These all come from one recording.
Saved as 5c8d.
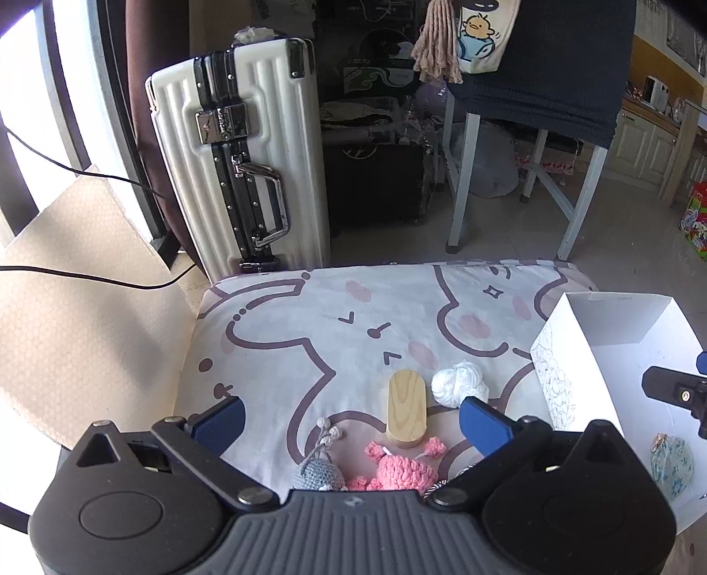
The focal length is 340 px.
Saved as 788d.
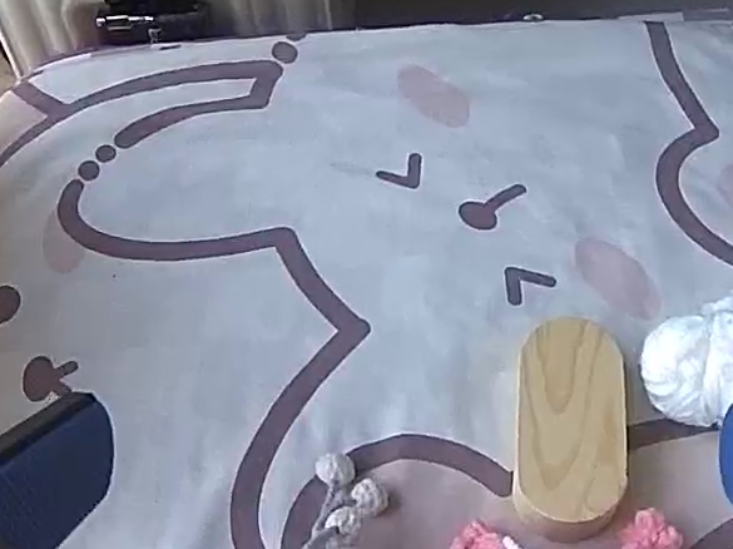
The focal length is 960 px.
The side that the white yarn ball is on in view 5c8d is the right.
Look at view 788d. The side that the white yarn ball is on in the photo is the right.
